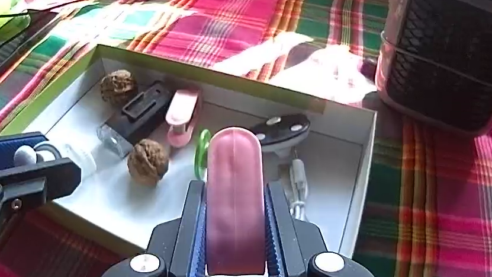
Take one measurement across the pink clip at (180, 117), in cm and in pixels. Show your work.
Actual span ≈ 4.5 cm
Endpoints: (173, 147), (188, 90)
Span in the image = √((188 − 173)² + (147 − 90)²) = 59 px
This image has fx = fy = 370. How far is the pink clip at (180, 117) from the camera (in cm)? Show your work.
Depth = focal length × actual span ÷ span in the image = 370 × 4.5 ÷ 59 = 28.2 cm
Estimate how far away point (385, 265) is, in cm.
19.2
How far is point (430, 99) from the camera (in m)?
0.255
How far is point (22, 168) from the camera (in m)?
0.136
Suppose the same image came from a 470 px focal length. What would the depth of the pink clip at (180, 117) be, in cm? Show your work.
Depth = focal length × actual span ÷ span in the image = 470 × 4.5 ÷ 59 = 35.8 cm
